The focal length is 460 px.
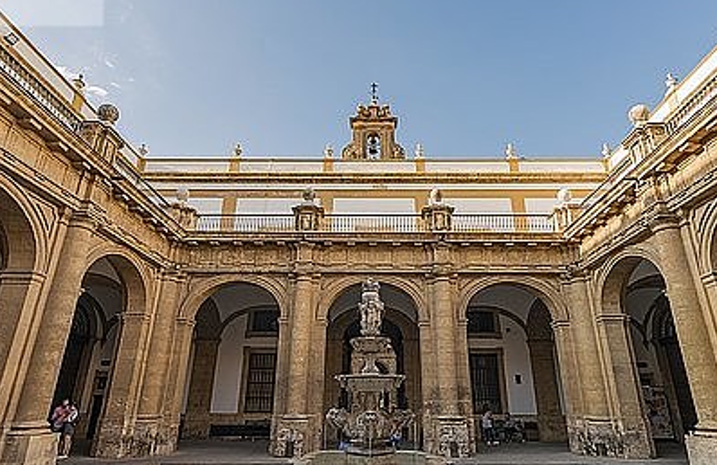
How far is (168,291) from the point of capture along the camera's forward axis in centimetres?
1537

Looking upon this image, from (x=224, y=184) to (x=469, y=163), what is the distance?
11899mm

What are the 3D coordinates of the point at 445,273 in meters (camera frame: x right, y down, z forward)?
(3.00, 1.40, 15.50)

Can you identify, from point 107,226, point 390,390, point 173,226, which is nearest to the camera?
point 390,390

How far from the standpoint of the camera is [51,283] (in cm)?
1023

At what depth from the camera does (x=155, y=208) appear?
13.9 metres

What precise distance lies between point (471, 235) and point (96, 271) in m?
12.6

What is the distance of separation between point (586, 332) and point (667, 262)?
5090 mm

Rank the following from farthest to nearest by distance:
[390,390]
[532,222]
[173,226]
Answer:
[532,222], [173,226], [390,390]

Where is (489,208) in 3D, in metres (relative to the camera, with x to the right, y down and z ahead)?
(6.05, -1.09, 20.97)

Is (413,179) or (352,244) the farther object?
(413,179)

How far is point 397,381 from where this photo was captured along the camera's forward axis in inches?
294

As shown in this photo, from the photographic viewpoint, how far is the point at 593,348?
46.4ft

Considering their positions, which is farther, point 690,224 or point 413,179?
point 413,179

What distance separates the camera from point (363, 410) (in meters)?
7.45

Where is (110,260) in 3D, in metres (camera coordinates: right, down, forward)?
(-7.09, 0.82, 13.41)

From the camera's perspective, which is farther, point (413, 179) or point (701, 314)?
point (413, 179)

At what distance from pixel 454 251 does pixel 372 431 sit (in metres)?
9.77

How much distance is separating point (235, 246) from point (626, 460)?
44.6ft

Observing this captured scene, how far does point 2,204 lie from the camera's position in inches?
368

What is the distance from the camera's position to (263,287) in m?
15.8

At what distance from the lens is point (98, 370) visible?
1895 centimetres

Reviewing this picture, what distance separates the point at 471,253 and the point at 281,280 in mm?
6661
